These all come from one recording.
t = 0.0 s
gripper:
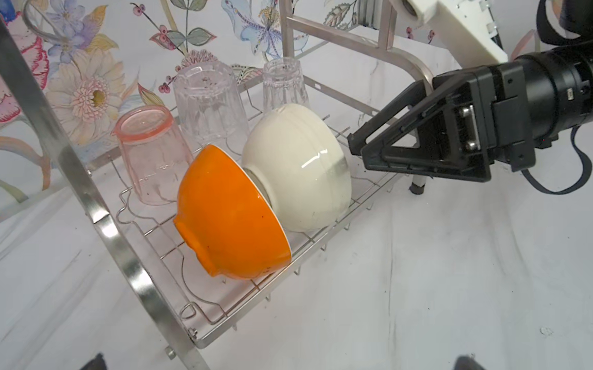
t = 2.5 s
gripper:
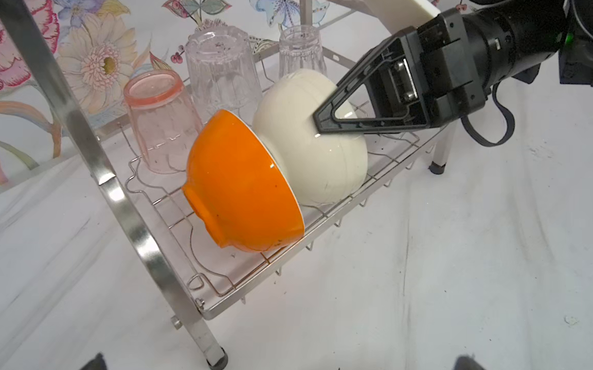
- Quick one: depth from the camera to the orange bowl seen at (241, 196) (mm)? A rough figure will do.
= 236
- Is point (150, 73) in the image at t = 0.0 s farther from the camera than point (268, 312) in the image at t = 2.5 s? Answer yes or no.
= Yes.
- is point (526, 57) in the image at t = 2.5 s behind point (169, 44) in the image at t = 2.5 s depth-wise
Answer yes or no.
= No.
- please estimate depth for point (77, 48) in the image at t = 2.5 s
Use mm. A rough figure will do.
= 460
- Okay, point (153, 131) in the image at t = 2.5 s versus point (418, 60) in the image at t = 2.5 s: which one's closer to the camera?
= point (418, 60) in the image at t = 2.5 s
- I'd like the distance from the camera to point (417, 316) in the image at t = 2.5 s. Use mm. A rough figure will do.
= 304
